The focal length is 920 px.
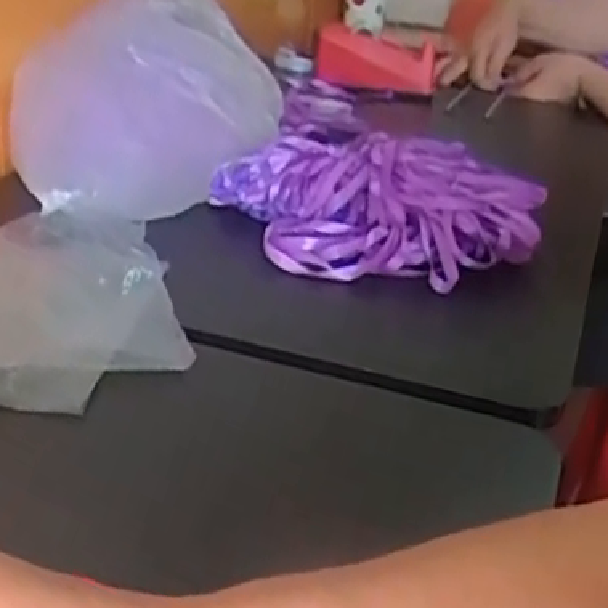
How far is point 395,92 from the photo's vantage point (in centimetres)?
120.0

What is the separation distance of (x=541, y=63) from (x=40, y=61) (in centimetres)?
84.1

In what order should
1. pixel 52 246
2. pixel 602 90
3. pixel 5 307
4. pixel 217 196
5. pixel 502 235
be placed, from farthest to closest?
pixel 602 90 → pixel 217 196 → pixel 502 235 → pixel 52 246 → pixel 5 307

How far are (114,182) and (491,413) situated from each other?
0.377 m

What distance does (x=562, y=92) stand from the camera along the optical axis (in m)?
1.331

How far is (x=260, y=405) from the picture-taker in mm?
592

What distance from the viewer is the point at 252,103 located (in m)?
0.819

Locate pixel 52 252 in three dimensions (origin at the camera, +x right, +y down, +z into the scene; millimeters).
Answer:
(-169, -34, 633)

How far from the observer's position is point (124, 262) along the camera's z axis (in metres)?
0.655

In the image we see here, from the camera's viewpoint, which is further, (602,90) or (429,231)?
(602,90)

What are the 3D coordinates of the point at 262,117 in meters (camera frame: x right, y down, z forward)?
(-0.036, -0.161, 0.824)

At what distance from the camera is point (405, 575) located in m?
0.292

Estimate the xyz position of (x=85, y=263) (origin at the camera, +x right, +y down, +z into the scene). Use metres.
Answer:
(-0.149, -0.027, 0.641)

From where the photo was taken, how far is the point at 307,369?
0.570 m

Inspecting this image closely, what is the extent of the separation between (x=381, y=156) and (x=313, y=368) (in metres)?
0.270

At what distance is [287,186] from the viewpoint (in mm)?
769

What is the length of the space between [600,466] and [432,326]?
75.9 centimetres

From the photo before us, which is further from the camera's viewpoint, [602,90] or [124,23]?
[602,90]

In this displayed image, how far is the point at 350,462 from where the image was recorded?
0.599 m

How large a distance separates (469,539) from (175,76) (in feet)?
1.739

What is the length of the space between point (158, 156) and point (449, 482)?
36.5 cm

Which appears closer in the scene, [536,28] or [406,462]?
[406,462]

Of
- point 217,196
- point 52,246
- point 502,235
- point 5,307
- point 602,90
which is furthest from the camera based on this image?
point 602,90
